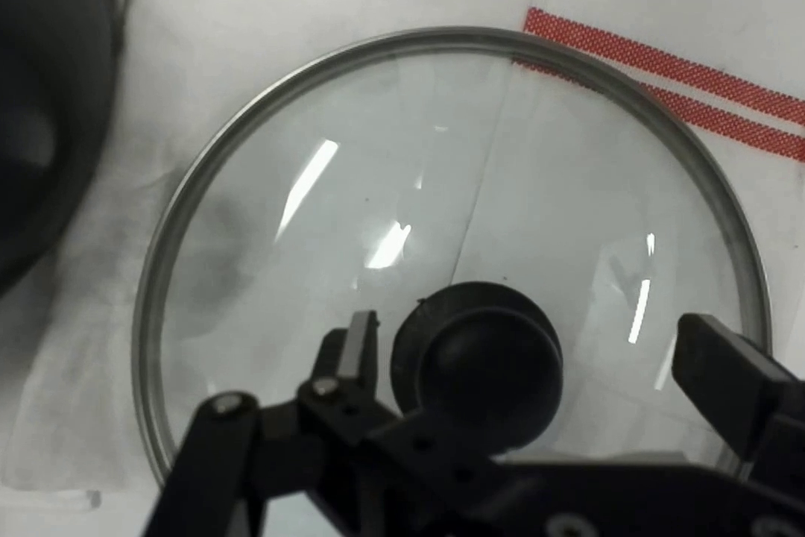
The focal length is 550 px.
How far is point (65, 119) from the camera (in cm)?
18.7
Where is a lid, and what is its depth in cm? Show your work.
Pixel: (455, 157)
Edges: (148, 256), (753, 242)
Span in the image = sqrt((753 - 148)^2 + (256 - 242)^2) = 605 px
Real span ≈ 24.1 cm
Depth = focal length * real span / span in the image = 550 * 24.1 / 605 = 21.9 cm
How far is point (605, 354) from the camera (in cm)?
22.7
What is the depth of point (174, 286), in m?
0.215
